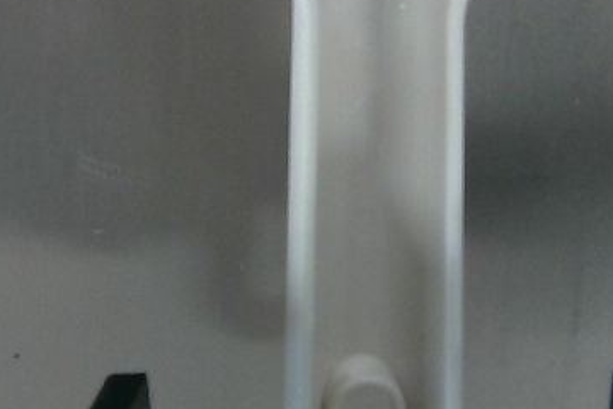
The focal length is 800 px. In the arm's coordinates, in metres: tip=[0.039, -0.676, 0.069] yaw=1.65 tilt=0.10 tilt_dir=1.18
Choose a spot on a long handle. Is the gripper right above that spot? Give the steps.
Long handle: at (373, 295)
Going straight down, the gripper lands at: (360, 315)
Gap right in the image ≈ 0.003 m
Gap up in the image ≈ 0.005 m
Image right, in the arm's axes = (cos(yaw), sin(yaw)) = (cos(1.65), sin(1.65)) = (-0.079, 0.997)
Image up, in the arm's axes = (-sin(yaw), cos(yaw)) = (-0.997, -0.079)
Move = gap right × image right + gap up × image up = 0.003 × (-0.079, 0.997) + 0.005 × (-0.997, -0.079) = (-0.005, 0.003) m
New position = tip + move = (0.039, -0.676) + (-0.005, 0.003) = (0.034, -0.673) m
Distance to move = √((-0.005)² + 0.003²) = 0.006 m
Lined up (within 0.02 m)? 0.006 < 0.02, so yes
